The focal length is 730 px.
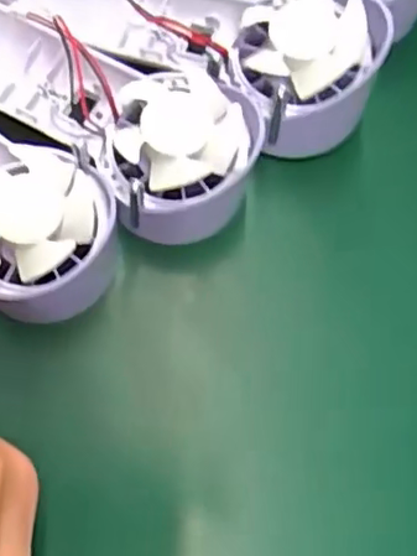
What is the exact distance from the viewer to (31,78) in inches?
11.96

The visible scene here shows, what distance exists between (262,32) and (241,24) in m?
0.015

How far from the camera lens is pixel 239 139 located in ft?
0.896

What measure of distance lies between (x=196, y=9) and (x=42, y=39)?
68 mm

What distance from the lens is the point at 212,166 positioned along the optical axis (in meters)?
0.271

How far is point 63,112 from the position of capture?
0.981ft

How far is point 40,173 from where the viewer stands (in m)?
0.265

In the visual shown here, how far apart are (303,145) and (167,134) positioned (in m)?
0.068

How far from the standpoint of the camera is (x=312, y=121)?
0.292 m

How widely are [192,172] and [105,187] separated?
0.035 m

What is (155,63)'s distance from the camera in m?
0.301

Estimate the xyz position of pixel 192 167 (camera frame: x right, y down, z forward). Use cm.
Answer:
(-0.6, -4.1, 26.8)

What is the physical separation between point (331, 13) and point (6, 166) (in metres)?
0.143

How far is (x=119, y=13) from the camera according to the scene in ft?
1.039

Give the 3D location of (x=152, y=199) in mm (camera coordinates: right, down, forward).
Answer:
(-22, -30, 277)

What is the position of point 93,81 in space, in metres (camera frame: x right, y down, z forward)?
(-0.048, -0.083, 0.299)

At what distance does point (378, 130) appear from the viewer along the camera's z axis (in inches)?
19.64
